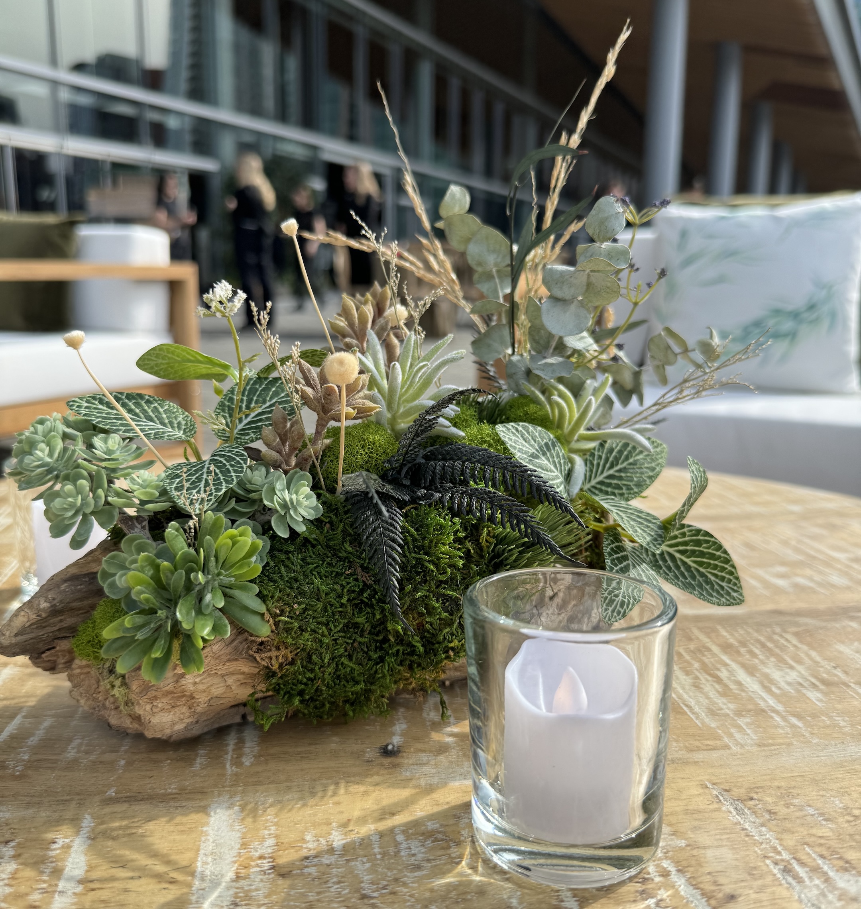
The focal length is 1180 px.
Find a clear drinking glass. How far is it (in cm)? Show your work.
Pixel: (567, 721)
Edge pixels: (565, 568), (573, 884)
Span in the image = √((573 - 565)² + (884 - 568)²) = 316 px
Physical span ≈ 8.7 cm
Depth = focal length × physical span / span in the image = 1180 × 8.7 / 316 = 32.5 cm
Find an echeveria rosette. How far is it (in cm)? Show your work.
Pixel: (183, 593)
Edge pixels: (103, 650), (264, 539)
Span in the image = √((264 - 103)² + (650 - 539)²) = 196 px
Physical span ≈ 5.9 cm
Depth = focal length × physical span / span in the image = 1180 × 5.9 / 196 = 35.5 cm
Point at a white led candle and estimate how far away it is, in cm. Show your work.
Pixel: (569, 741)
Edge pixels: (569, 642), (569, 843)
Span in the image = 843 - 642 = 201 px
Physical span ≈ 5.5 cm
Depth = focal length × physical span / span in the image = 1180 × 5.5 / 201 = 32.3 cm
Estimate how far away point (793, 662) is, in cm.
44.8
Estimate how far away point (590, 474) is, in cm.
44.1
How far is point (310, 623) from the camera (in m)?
0.39
